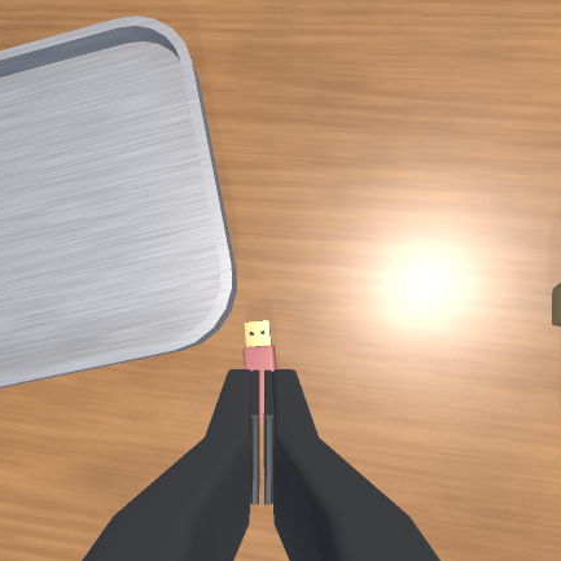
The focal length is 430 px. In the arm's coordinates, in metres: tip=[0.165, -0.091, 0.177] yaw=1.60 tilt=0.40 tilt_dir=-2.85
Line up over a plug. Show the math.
Plug: at (259, 353)
Spot straight below the gripper: (286, 378)
Error right in the picture ≈ -0.012 m
Error up in the picture ≈ 0.011 m
Picture right, in the arm's axes = (cos(yaw), sin(yaw)) = (cos(1.60), sin(1.60)) = (-0.029, 1.000)
Picture up, in the arm's axes = (-sin(yaw), cos(yaw)) = (-1.000, -0.029)
Move = error right * picture right + error up * picture up = -0.012 * (-0.029, 1.000) + 0.011 * (-1.000, -0.029) = (-0.011, -0.012) m
Goal = tip + move = (0.165, -0.091) + (-0.011, -0.012) = (0.154, -0.103) m
Length of the move = sqrt((-0.011)^2 + (-0.012)^2) = 0.016 m
Lined up before moving (within 0.02 m)? 0.016 < 0.02, so yes
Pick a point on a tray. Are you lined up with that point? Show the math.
Tray: at (31, 217)
Spot straight below the gripper: (286, 378)
Error right in the picture ≈ -0.133 m
Error up in the picture ≈ 0.082 m
Picture right, in the arm's axes = (cos(yaw), sin(yaw)) = (cos(1.60), sin(1.60)) = (-0.029, 1.000)
Picture up, in the arm's axes = (-sin(yaw), cos(yaw)) = (-1.000, -0.029)
Move = error right * picture right + error up * picture up = -0.133 * (-0.029, 1.000) + 0.082 * (-1.000, -0.029) = (-0.078, -0.135) m
Goal = tip + move = (0.165, -0.091) + (-0.078, -0.135) = (0.087, -0.226) m
Length of the move = sqrt((-0.078)^2 + (-0.135)^2) = 0.156 m
Lined up (within 0.02 m)? 0.156 >= 0.02, so no
